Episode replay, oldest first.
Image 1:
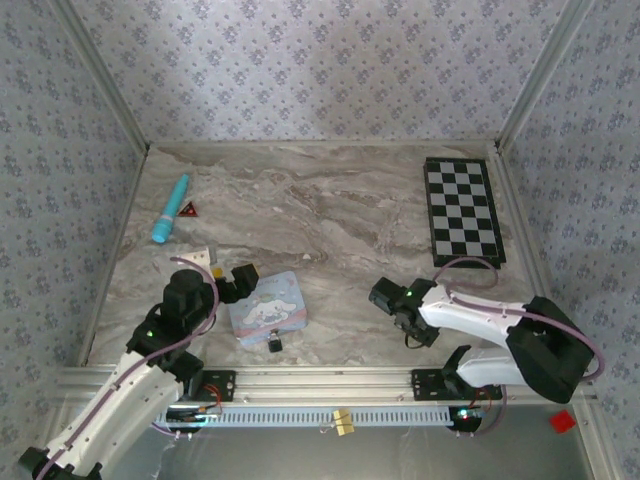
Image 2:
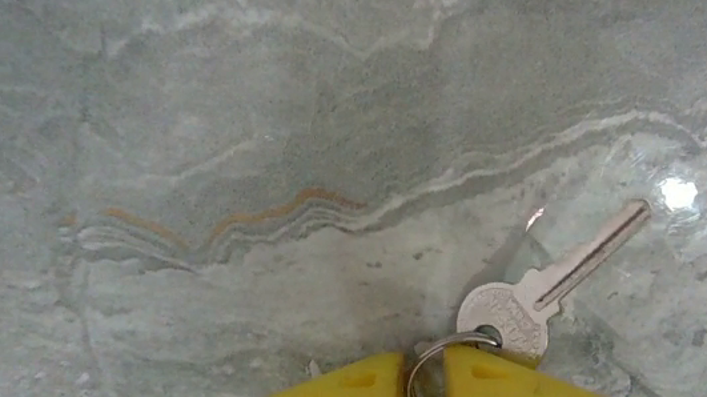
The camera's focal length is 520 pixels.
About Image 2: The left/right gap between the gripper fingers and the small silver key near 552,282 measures 2.3 cm to the right.
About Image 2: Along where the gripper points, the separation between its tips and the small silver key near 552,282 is 0.8 cm.
